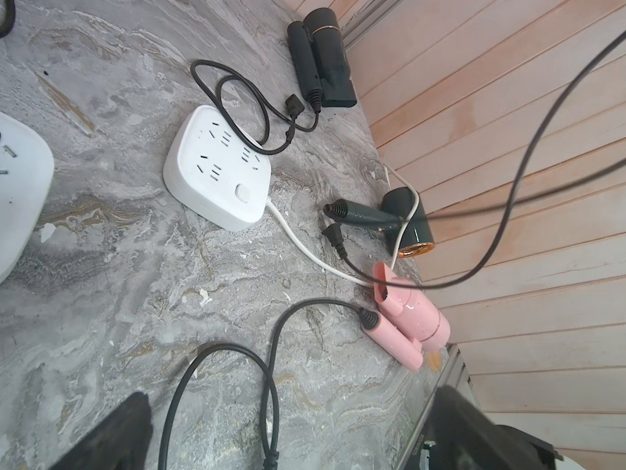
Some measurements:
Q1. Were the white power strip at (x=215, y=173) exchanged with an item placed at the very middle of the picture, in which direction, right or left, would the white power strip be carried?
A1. right

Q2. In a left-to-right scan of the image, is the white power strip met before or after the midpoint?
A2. before

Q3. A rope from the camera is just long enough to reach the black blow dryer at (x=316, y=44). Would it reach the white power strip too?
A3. yes

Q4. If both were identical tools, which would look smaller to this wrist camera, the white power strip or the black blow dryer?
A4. the black blow dryer

